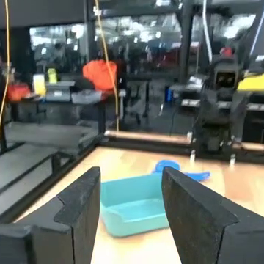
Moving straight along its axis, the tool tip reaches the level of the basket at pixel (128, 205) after 0.307 m.
